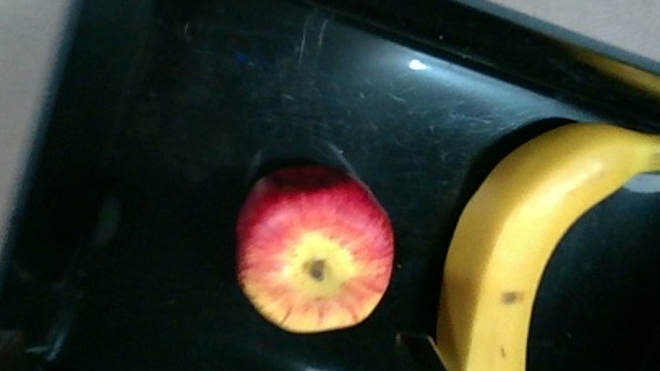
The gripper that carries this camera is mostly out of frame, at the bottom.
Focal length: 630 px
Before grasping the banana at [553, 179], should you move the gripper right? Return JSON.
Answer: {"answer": true}
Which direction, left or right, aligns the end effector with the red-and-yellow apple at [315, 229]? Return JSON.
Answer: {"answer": "right"}
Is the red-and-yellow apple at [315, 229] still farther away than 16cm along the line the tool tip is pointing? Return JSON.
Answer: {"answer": false}
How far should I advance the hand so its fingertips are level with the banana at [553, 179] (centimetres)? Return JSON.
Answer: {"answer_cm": 12.1}
